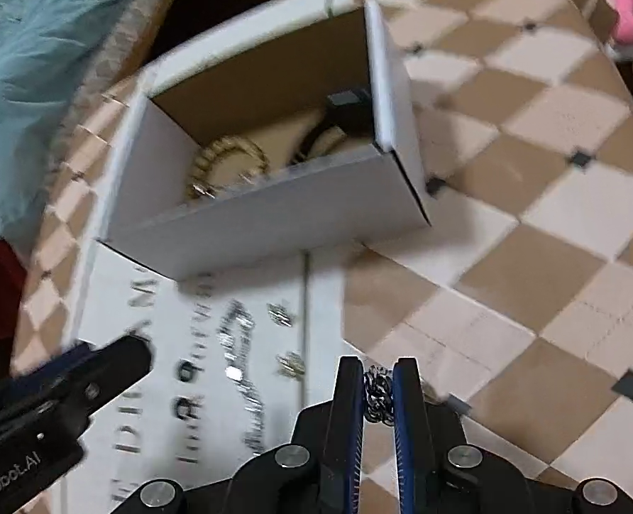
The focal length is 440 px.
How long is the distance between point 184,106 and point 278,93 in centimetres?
7.2

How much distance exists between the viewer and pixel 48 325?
1.191ft

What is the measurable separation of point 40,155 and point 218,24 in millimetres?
1173

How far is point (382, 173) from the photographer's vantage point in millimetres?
183

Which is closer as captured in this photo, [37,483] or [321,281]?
[37,483]

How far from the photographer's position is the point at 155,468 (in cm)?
24.5

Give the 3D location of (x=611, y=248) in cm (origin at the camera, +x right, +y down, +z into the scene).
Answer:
(13.9, -0.4, 17.4)

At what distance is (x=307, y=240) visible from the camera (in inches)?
9.54

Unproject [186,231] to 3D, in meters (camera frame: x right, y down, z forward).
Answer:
(-0.071, -0.014, 0.230)

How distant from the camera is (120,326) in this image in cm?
30.8

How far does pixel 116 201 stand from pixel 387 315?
179 millimetres

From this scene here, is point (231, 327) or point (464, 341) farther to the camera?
point (231, 327)

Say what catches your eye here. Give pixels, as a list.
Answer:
- dark chain [377,399]

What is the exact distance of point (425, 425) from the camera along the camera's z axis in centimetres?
8.5

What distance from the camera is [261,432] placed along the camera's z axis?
222 millimetres

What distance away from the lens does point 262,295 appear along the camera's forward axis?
0.258 m

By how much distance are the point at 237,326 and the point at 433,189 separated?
13.9 cm
